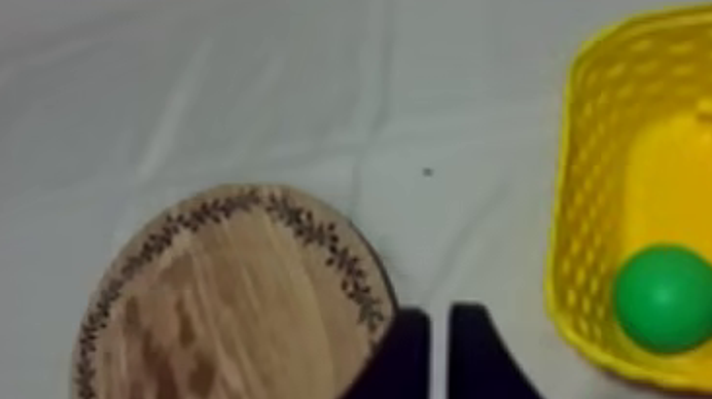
The green pear at (672,300) is how far from the camera? Measure in m. Return JSON. Answer: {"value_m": 0.382}
Point (179,51) is how far from the camera? Measure in m. Return JSON. Answer: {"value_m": 0.731}
Point (271,6) is how far from the camera? Measure in m. Return JSON. Answer: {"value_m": 0.704}
Point (372,49) is how far from the camera? Measure in m. Return JSON. Answer: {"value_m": 0.626}
